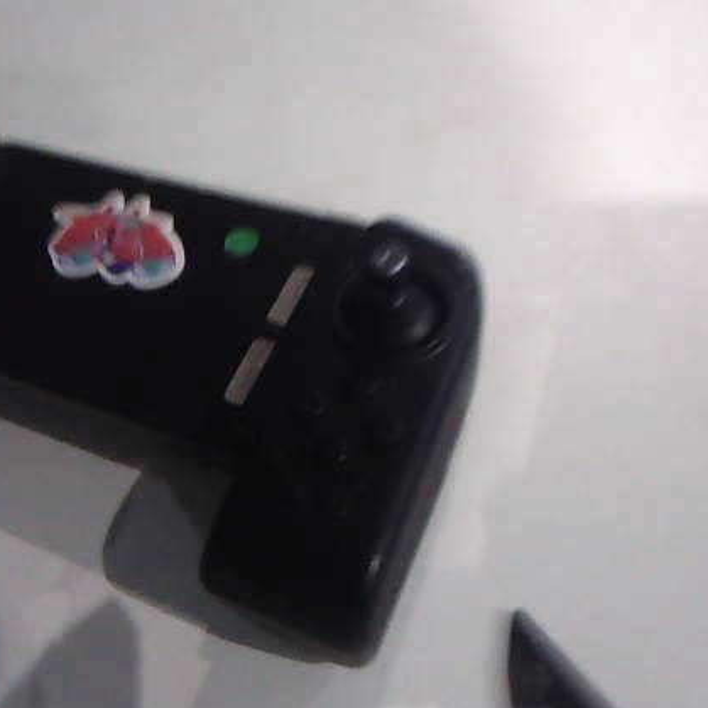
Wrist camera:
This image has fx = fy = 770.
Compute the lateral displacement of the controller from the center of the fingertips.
Right by 0.2 centimeters.
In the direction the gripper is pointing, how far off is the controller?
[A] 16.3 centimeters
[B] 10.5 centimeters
B
